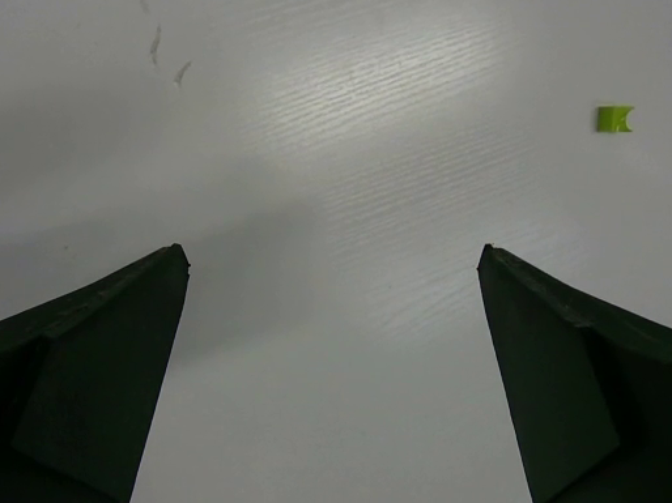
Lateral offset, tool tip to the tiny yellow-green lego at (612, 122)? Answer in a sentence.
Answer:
The TCP must translate sideways to align with the tiny yellow-green lego at (612, 122), by 16.7 centimeters right.
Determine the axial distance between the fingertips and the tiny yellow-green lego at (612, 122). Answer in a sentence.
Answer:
The remaining forward travel before the fingers are even with the tiny yellow-green lego at (612, 122) is 15.3 centimeters.
